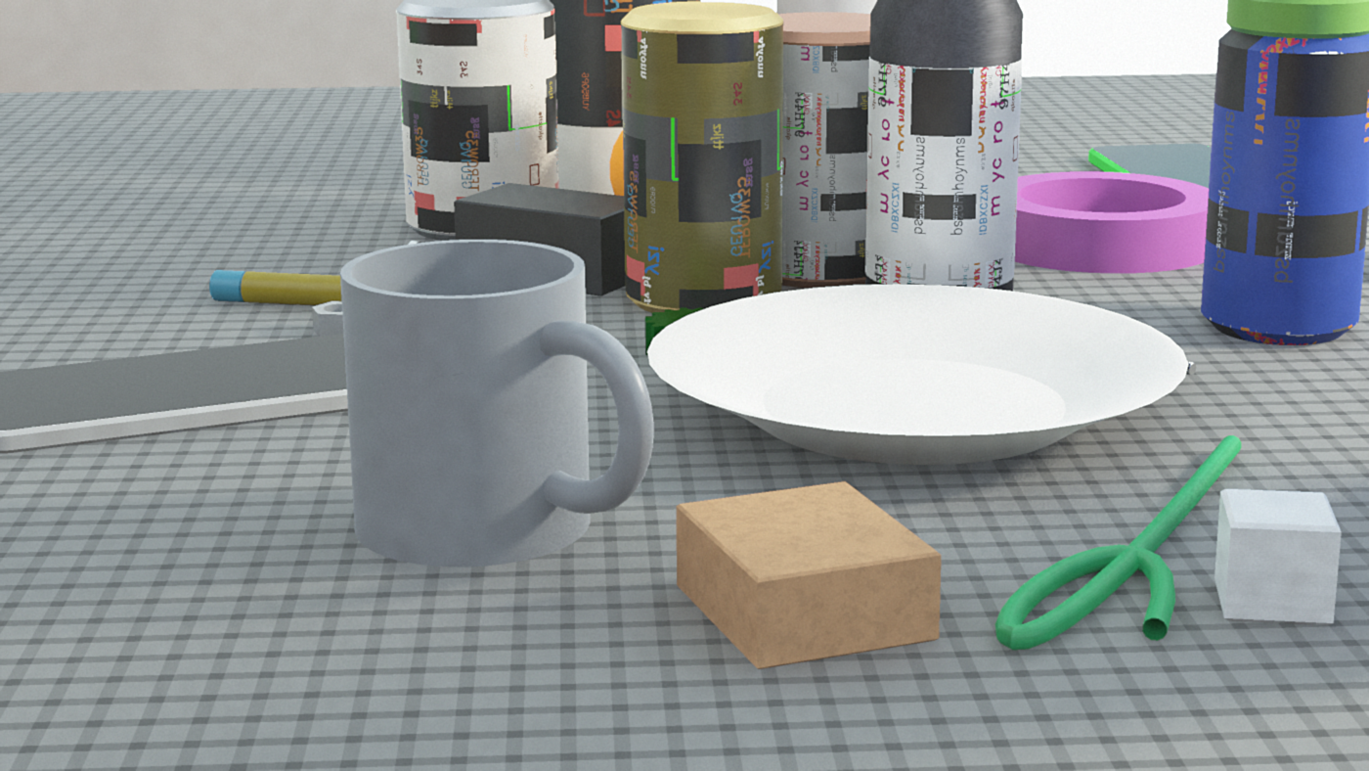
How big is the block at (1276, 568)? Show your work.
Physical span ≈ 3.7 cm
Endpoints: (1274, 623), (1280, 492)
Apparent span = √((1280 - 1274)² + (623 - 492)²) = 131 px
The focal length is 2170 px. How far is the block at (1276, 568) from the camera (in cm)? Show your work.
Distance = focal length × physical span / apparent span = 2170 × 3.7 / 131 = 61.3 cm
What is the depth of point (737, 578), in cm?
56.7
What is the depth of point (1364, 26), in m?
0.81
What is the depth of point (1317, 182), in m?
0.82
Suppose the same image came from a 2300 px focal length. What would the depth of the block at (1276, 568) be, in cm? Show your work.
Distance = focal length × physical span / apparent span = 2300 × 3.7 / 131 = 65.0 cm
